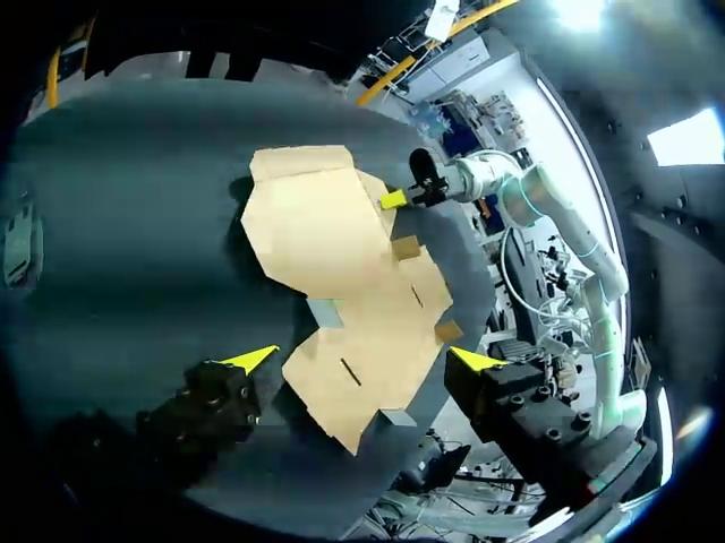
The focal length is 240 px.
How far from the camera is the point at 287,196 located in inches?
11.09

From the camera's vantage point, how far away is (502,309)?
7.112ft

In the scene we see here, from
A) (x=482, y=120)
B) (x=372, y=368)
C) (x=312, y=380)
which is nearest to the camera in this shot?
(x=312, y=380)

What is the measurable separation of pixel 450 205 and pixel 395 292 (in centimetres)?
45.6

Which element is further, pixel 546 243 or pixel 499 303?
pixel 546 243

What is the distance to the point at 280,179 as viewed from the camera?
0.28 metres

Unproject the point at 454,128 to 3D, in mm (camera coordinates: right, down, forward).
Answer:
(1673, -2550, 3687)

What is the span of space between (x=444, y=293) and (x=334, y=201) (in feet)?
0.94

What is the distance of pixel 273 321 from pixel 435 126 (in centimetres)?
391.9

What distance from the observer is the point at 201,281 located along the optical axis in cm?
18.8

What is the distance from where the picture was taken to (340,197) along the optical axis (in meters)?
0.35

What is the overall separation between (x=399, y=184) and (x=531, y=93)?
16.881ft

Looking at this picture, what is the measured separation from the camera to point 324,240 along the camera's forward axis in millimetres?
305

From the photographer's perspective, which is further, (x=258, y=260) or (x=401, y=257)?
(x=401, y=257)

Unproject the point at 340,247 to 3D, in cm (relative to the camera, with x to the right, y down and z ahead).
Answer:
(-3.2, -2.5, 32.0)

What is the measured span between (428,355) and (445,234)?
32.9 centimetres

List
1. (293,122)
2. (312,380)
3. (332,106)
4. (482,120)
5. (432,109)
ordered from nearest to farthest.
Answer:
(312,380), (293,122), (332,106), (432,109), (482,120)

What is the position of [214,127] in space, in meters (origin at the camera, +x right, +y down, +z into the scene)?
(-0.202, -0.187, 0.236)

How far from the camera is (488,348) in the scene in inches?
65.53

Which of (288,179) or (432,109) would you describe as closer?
(288,179)

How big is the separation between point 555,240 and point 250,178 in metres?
5.04

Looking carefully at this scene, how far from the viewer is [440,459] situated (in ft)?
2.81

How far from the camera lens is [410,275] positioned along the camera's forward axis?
1.350 ft
